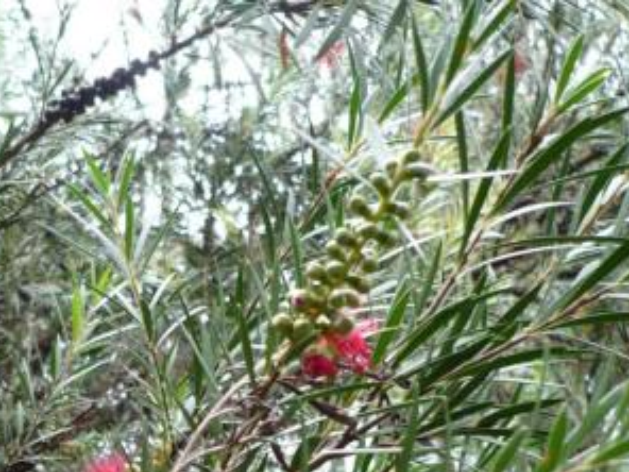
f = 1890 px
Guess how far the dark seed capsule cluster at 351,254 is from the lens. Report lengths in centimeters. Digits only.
58.7
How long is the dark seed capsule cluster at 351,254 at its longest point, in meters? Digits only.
0.069
